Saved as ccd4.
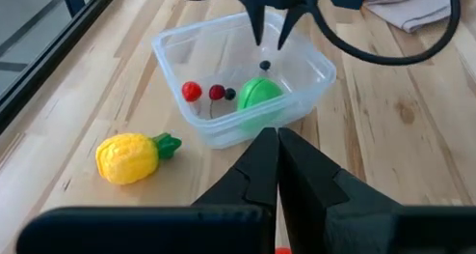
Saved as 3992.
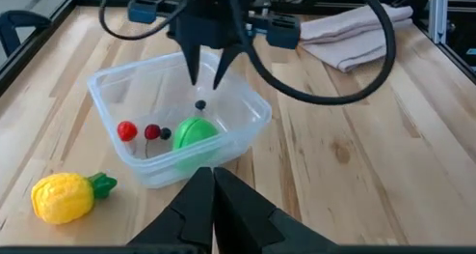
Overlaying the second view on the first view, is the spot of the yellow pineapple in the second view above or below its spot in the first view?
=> below
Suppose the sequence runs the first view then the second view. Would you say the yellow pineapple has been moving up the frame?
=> no
